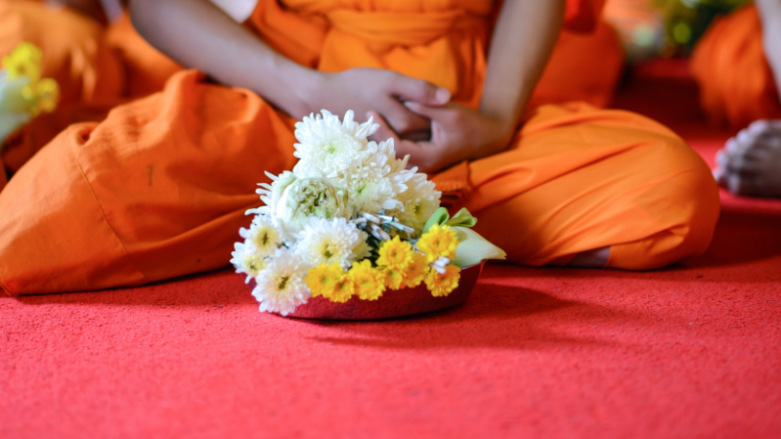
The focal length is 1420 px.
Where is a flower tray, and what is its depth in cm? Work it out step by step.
Pixel: (391, 302)
Opposite edges: (290, 317), (472, 287)
Apparent span = sqrt((472 - 290)^2 + (317 - 287)^2) = 184 px
True span ≈ 16.6 cm
Depth = focal length * true span / apparent span = 1420 * 16.6 / 184 = 128.1 cm
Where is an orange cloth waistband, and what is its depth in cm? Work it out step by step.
Pixel: (382, 19)
Opposite edges: (258, 4), (490, 35)
Apparent span = sqrt((490 - 258)^2 + (35 - 4)^2) = 234 px
True span ≈ 25.6 cm
Depth = focal length * true span / apparent span = 1420 * 25.6 / 234 = 155.4 cm
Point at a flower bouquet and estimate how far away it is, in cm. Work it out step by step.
Pixel: (353, 228)
Opposite edges: (250, 213), (504, 252)
Apparent span = sqrt((504 - 250)^2 + (252 - 213)^2) = 257 px
True span ≈ 22.9 cm
Depth = focal length * true span / apparent span = 1420 * 22.9 / 257 = 126.5 cm
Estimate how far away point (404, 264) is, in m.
1.244
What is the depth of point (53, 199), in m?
1.379
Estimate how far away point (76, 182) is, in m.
1.383
